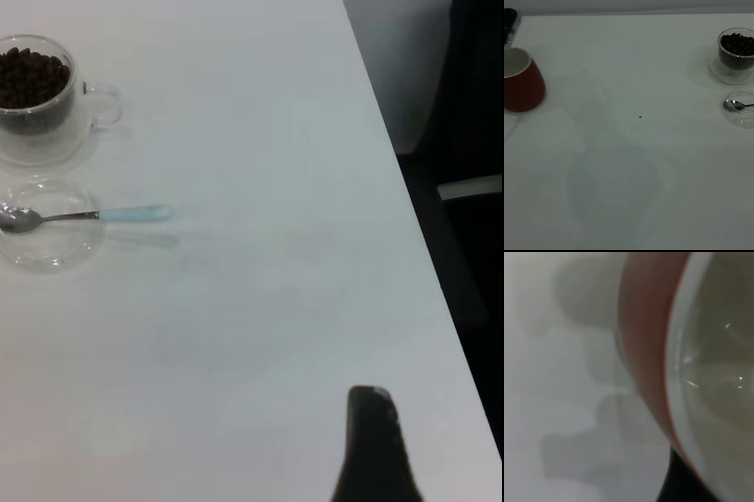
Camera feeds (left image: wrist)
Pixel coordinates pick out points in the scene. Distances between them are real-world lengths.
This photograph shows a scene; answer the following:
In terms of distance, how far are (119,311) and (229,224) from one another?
121mm

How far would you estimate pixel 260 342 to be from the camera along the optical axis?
49.7 centimetres

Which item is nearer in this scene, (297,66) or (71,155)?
(71,155)

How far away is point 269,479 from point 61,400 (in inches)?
6.24

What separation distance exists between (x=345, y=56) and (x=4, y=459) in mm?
497

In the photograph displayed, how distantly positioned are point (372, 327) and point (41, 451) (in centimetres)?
26.3

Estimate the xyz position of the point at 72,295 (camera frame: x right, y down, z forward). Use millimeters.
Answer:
(-140, 35, 503)

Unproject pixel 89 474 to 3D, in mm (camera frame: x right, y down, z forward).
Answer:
(-110, 152, 436)

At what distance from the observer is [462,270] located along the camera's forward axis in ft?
2.401

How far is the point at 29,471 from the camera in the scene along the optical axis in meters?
0.434

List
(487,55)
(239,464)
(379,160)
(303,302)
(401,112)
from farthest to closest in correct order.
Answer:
(401,112), (487,55), (379,160), (303,302), (239,464)

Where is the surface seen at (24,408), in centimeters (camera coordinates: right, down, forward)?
(-16.0, 11.1, 45.5)

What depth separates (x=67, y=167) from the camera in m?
0.566

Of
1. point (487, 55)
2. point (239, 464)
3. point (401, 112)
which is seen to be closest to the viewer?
point (239, 464)

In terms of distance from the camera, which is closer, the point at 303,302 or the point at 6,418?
the point at 6,418

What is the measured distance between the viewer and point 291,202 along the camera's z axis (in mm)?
570

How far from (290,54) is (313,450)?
408 millimetres

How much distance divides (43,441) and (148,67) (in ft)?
1.221

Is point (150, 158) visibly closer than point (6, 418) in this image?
No

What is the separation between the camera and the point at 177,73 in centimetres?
63.7

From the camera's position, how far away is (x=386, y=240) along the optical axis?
1.830 feet

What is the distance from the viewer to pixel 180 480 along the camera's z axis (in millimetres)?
439

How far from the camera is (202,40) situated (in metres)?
0.666
